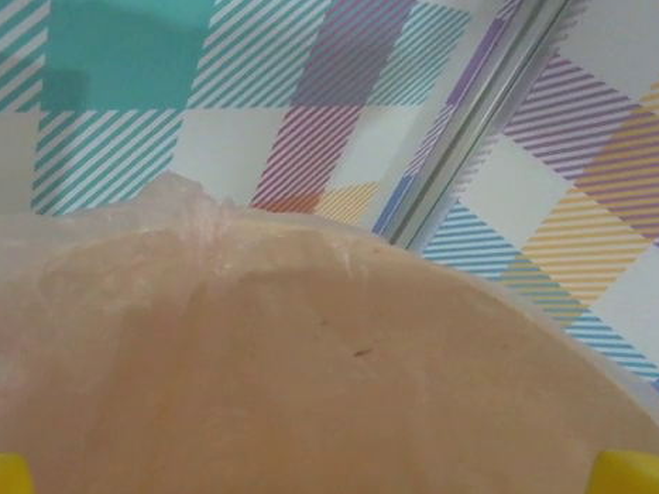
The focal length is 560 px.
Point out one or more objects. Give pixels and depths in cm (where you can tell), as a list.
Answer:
- pink liner [284, 398]
- corner post [496, 102]: 55.9 cm

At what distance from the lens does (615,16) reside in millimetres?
500

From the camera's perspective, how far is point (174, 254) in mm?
178

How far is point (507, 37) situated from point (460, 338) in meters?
0.41

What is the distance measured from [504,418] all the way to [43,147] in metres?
0.26

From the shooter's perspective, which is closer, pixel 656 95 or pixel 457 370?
pixel 457 370

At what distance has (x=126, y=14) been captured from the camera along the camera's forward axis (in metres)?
0.27

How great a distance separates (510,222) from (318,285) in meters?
0.43

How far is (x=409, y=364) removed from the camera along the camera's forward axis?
22.2 centimetres

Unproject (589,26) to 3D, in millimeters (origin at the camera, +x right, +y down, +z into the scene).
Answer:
(233, -198, 515)

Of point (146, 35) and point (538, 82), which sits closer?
point (146, 35)

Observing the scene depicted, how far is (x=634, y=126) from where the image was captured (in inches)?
19.93

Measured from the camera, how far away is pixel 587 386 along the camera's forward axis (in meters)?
0.20

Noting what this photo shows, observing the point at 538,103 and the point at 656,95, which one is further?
the point at 538,103

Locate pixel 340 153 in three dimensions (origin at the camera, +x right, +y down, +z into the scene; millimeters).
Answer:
(9, -81, 489)

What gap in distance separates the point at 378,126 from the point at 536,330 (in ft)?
1.08

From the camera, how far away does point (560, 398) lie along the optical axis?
7.92 inches

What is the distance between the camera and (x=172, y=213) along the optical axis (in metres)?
0.17
